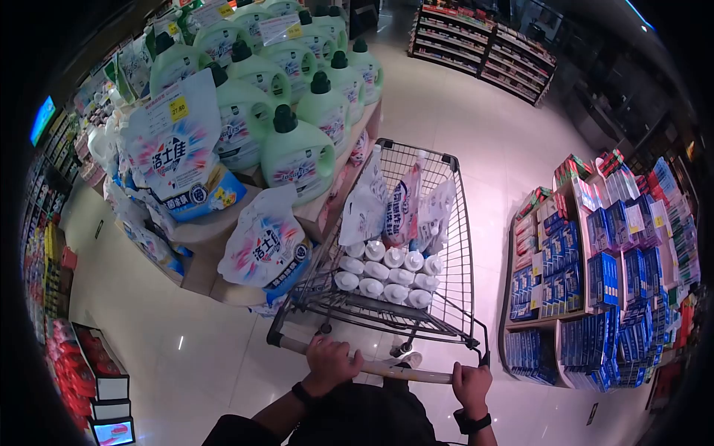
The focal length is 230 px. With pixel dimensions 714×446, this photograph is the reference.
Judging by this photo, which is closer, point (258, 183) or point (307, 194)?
point (258, 183)

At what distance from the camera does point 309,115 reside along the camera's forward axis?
617mm

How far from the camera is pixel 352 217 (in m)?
0.685

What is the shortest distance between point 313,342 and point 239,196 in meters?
0.428

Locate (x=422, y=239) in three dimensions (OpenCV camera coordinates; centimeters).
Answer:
(22.3, 2.9, 92.9)

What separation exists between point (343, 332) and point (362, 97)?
4.471 feet

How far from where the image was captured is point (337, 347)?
0.403m

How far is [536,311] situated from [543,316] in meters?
0.084

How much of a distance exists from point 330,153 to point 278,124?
8.72 inches

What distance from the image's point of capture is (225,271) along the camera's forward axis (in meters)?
0.523

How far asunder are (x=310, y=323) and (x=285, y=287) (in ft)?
2.343

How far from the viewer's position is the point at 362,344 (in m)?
1.358

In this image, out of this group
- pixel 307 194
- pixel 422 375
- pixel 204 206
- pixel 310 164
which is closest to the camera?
pixel 422 375

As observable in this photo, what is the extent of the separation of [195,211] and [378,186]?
62.5cm

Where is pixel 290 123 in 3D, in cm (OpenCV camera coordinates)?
(-19.1, -26.6, 49.2)

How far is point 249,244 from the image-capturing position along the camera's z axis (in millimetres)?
619

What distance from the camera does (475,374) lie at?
14.69 inches

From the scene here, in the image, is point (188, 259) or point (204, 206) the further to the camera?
point (188, 259)

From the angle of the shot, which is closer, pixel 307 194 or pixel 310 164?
pixel 310 164

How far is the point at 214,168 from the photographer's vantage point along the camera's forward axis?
459 millimetres

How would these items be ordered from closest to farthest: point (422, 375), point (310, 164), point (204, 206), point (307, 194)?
point (422, 375)
point (204, 206)
point (310, 164)
point (307, 194)

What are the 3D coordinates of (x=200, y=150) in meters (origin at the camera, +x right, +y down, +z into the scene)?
(-0.407, -0.198, 0.418)

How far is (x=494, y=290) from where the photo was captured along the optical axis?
1.507 metres
